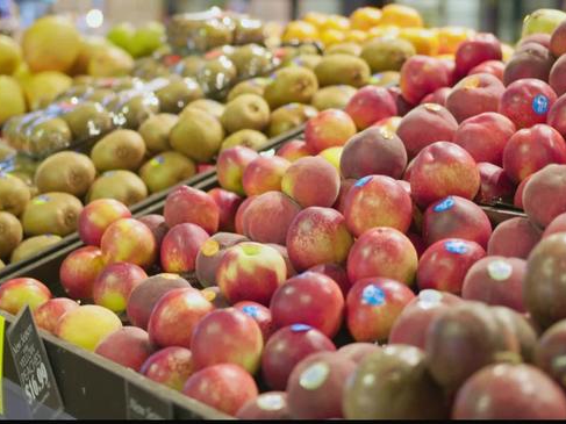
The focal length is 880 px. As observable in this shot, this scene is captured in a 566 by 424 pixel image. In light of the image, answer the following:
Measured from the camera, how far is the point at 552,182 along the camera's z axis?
5.15 feet

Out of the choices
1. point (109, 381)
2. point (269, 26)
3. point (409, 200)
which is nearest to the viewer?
point (109, 381)

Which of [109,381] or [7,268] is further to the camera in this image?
[7,268]

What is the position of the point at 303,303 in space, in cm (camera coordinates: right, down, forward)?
(4, 16, 154)

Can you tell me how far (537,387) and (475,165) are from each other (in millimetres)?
929

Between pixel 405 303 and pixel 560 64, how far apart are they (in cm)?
85

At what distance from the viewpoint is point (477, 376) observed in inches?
40.3

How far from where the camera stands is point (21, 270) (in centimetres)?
228

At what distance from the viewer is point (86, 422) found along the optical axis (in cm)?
161

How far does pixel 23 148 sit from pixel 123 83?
0.53 m

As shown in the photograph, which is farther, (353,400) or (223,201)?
(223,201)

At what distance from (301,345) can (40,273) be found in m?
1.08

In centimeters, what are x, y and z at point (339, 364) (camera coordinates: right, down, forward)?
(8, 22, 126)

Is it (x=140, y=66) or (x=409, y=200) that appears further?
(x=140, y=66)

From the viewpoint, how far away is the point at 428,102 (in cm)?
238

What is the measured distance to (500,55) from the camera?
2591mm

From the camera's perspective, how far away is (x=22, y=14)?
8901mm

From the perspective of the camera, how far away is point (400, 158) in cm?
201

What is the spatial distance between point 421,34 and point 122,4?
5.81 meters

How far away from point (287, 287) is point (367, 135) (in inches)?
22.6

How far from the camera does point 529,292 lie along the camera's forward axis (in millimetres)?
1215

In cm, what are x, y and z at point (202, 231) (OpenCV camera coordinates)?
(-19, 5, 213)

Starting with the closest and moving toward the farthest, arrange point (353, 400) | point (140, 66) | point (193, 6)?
point (353, 400) < point (140, 66) < point (193, 6)
